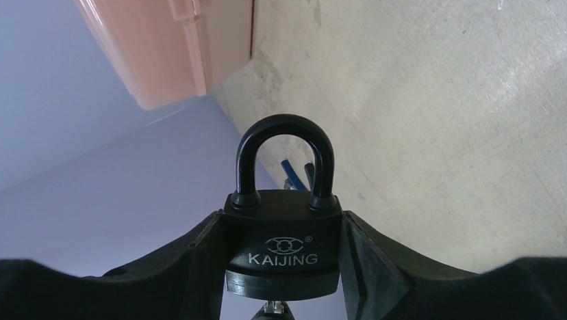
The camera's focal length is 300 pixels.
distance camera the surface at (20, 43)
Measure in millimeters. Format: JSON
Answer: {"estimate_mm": 505}
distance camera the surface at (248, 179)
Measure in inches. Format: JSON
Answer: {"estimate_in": 5.1}
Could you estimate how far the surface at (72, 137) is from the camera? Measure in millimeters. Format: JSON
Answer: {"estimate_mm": 752}
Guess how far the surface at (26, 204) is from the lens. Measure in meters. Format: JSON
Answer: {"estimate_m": 0.757}
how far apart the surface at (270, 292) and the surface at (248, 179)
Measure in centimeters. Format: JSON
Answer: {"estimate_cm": 5.5}
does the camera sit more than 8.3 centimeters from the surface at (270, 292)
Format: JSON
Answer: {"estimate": true}
